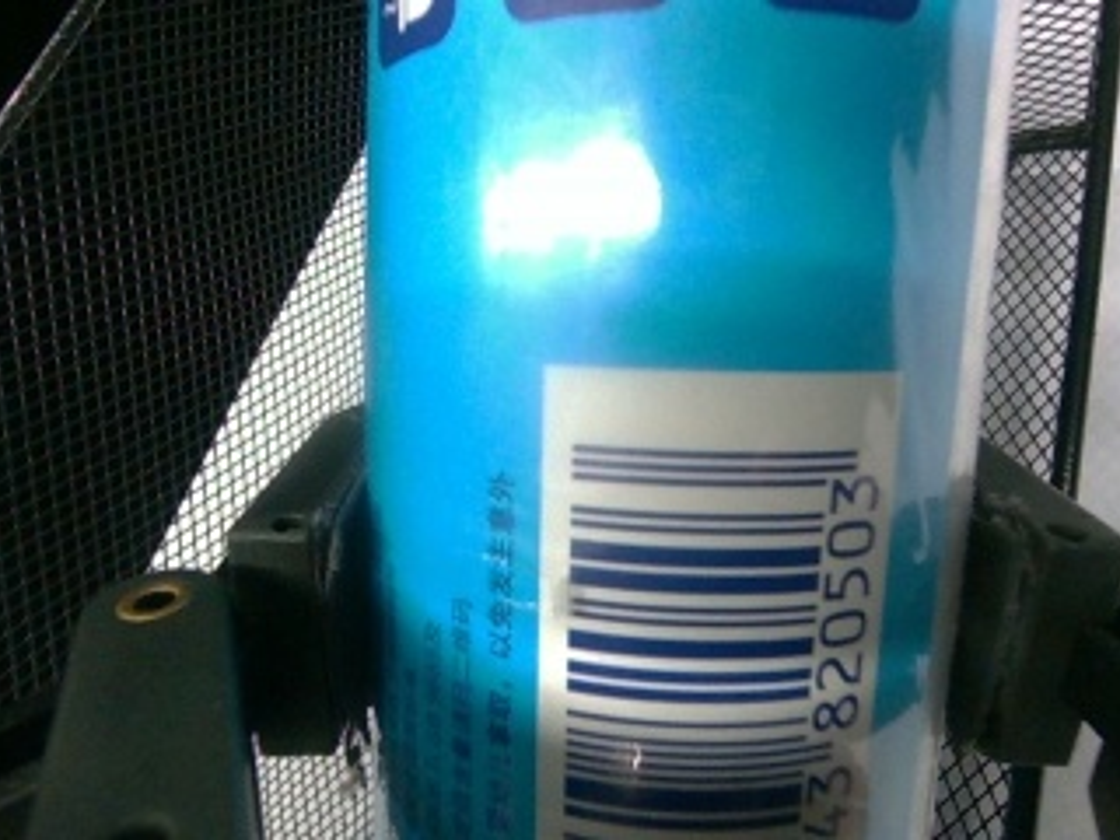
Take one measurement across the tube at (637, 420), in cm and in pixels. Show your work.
Real size ≈ 4.4 cm
Endpoints: (369, 420), (897, 420)
Size in pixels = 897 − 369 = 528 px
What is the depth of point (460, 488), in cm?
6.0
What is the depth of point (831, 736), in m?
0.062
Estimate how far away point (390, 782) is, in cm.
7.4
